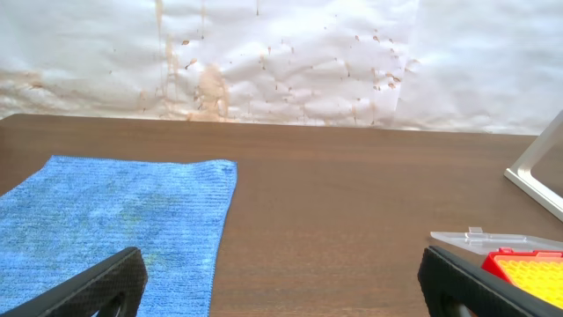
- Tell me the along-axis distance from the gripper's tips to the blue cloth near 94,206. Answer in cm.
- 20.9 centimeters
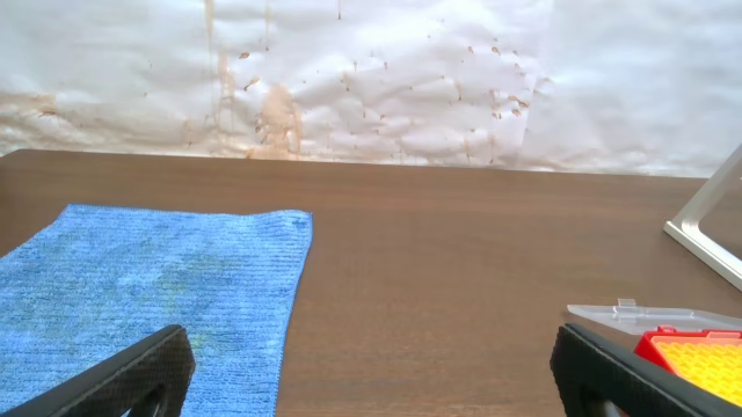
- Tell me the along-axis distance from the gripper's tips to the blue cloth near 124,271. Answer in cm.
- 20.8 centimeters
